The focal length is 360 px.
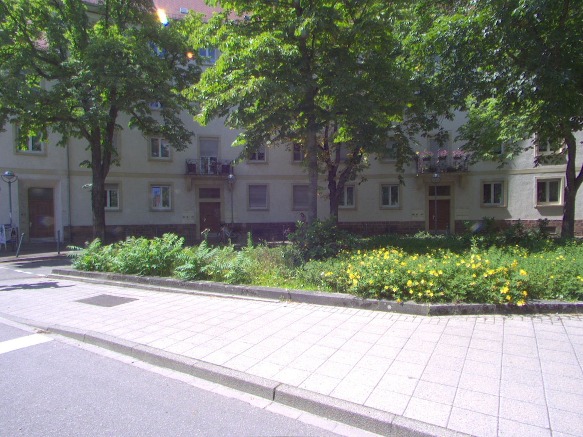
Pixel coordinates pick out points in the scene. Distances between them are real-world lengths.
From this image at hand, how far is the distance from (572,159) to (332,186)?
11.9 meters

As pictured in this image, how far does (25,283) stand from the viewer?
8.87m

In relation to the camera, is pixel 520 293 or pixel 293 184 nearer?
pixel 520 293

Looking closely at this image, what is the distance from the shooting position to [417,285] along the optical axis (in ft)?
16.6

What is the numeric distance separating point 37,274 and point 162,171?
12.8 metres

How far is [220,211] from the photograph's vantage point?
2357 centimetres

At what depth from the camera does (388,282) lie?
5367 mm

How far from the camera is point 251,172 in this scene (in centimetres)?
2386

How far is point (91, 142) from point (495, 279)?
1809cm

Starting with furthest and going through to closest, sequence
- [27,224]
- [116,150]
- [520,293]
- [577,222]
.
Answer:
[577,222], [27,224], [116,150], [520,293]

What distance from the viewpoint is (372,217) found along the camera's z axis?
24467mm

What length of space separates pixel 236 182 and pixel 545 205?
19.4m

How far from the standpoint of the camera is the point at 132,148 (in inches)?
853

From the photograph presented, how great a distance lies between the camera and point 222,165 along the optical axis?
2331cm

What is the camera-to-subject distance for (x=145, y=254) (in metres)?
8.24

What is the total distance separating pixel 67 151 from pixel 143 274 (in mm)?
15816

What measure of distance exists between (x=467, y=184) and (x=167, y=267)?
2128cm

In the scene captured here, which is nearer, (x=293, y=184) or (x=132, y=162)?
(x=132, y=162)

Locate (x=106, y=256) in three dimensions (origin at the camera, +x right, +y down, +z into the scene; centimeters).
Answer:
(-479, 95, 912)

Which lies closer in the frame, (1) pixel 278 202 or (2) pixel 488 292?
(2) pixel 488 292

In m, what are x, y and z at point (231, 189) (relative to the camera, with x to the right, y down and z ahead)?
(-3.89, -1.81, 23.21)

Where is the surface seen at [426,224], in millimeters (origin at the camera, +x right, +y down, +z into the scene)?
(9017, 359, 24152)

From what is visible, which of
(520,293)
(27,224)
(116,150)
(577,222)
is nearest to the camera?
(520,293)
